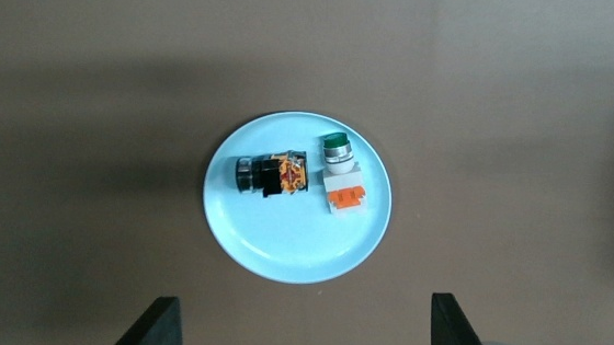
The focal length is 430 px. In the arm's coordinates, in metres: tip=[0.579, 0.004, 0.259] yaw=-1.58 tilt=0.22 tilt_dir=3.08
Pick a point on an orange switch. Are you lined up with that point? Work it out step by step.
Orange switch: at (271, 175)
Where the gripper would land: (327, 128)
Gap right in the image ~ -0.053 m
Gap up in the image ~ -0.037 m
Image right, in the arm's axes = (cos(yaw), sin(yaw)) = (cos(-1.58), sin(-1.58)) = (-0.009, -1.000)
Image up, in the arm's axes = (-sin(yaw), cos(yaw)) = (1.000, -0.009)
Move = gap right * image right + gap up * image up = -0.053 * (-0.009, -1.000) + (-0.037) * (1.000, -0.009) = (-0.037, 0.053) m
Goal = tip + move = (0.579, 0.004) + (-0.037, 0.053) = (0.542, 0.057) m
Length of the move = sqrt((-0.037)**2 + 0.053**2) = 0.065 m
Lined up (within 0.02 m)? 0.065 >= 0.02, so no
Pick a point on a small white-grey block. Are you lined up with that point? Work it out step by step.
Small white-grey block: at (341, 177)
Where the gripper would land: (327, 128)
Gap right in the image ~ 0.012 m
Gap up in the image ~ -0.042 m
Image right, in the arm's axes = (cos(yaw), sin(yaw)) = (cos(-1.58), sin(-1.58)) = (-0.009, -1.000)
Image up, in the arm's axes = (-sin(yaw), cos(yaw)) = (1.000, -0.009)
Move = gap right * image right + gap up * image up = 0.012 * (-0.009, -1.000) + (-0.042) * (1.000, -0.009) = (-0.042, -0.012) m
Goal = tip + move = (0.579, 0.004) + (-0.042, -0.012) = (0.537, -0.008) m
Length of the move = sqrt((-0.042)**2 + (-0.012)**2) = 0.044 m
Lined up (within 0.02 m)? 0.044 >= 0.02, so no
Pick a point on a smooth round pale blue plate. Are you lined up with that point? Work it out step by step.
Smooth round pale blue plate: at (261, 248)
Where the gripper would land: (327, 128)
Gap right in the image ~ -0.073 m
Gap up in the image ~ -0.130 m
Image right, in the arm's axes = (cos(yaw), sin(yaw)) = (cos(-1.58), sin(-1.58)) = (-0.009, -1.000)
Image up, in the arm's axes = (-sin(yaw), cos(yaw)) = (1.000, -0.009)
Move = gap right * image right + gap up * image up = -0.073 * (-0.009, -1.000) + (-0.130) * (1.000, -0.009) = (-0.129, 0.074) m
Goal = tip + move = (0.579, 0.004) + (-0.129, 0.074) = (0.450, 0.078) m
Length of the move = sqrt((-0.129)**2 + 0.074**2) = 0.149 m
Lined up (within 0.02 m)? 0.149 >= 0.02, so no
